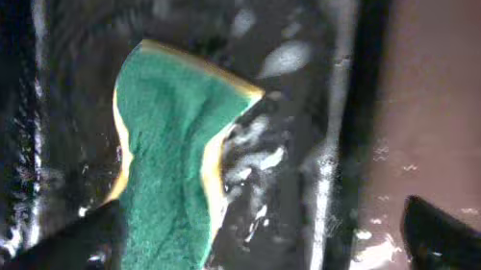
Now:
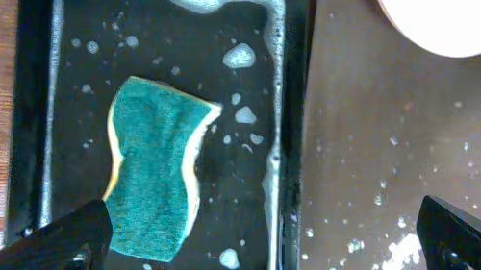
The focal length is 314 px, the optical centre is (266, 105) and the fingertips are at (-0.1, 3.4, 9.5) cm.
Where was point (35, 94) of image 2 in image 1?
[7, 57]
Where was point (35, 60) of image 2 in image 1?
[5, 11]
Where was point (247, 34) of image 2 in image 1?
out of view
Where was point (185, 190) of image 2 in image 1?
[205, 200]
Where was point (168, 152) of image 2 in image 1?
[186, 151]
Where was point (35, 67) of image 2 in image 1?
[4, 23]
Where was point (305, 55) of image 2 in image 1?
[384, 27]
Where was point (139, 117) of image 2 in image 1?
[152, 104]
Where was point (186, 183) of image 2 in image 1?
[206, 189]
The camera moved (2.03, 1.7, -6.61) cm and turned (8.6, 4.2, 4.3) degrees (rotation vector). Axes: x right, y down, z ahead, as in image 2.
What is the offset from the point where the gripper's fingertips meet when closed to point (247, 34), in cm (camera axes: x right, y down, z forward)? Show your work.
In image 1: out of view, so can't triangulate
Estimated depth ≈ 26.4 cm
Right of the camera = (x − centre x) × depth ÷ focal length = (247 − 266) × 26.4 ÷ 314 = -1.6 cm
Down from the camera = (y − centre y) × depth ÷ focal length = (34 − 105) × 26.4 ÷ 314 = -6.0 cm
Offset = (right, down, depth) − fingertips = (-1.6, -6.0, 26.4) − (-0.1, 3.4, 9.5) = (-1.5, -9.4, 16.9) cm
Between the fingers? no
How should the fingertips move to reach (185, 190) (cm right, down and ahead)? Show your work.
In image 1: (205, 200)
Lens distortion: small
With the camera's turn undone = (205, 200) rotated by (-8.6, -4.2, -4.3) degrees = (186, 262)
Disparity in y = 262 − 190 = 72 px
Pixels from centre = 262 − 105 = 157 px
Depth = (focal length × move down − pixels from centre × move ahead) ÷ disparity = (314 × 1.7 − 157 × (-6.61)) ÷ 72 = (533.8 − (-1037.77)) ÷ 72 = 1571.57 ÷ 72 = 21.8 cm
Right of the camera = (x − centre x) × depth ÷ focal length = (185 − 266) × 21.8 ÷ 314 = -5.6 cm
Down from the camera = (y − centre y) × depth ÷ focal length = (190 − 105) × 21.8 ÷ 314 = 5.9 cm
Offset = (right, down, depth) − fingertips = (-5.6, 5.9, 21.8) − (-0.1, 3.4, 9.5) = (-5.5, 2.5, 12.3) cm
Between the fingers? no
